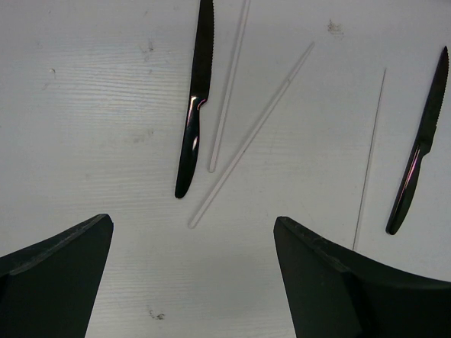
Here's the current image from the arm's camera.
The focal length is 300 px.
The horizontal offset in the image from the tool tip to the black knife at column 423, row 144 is 25.1cm to the right.
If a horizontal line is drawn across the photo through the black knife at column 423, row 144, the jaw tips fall below it.
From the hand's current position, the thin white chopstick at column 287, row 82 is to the right.
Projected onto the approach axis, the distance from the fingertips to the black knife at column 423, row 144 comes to 16.8cm.
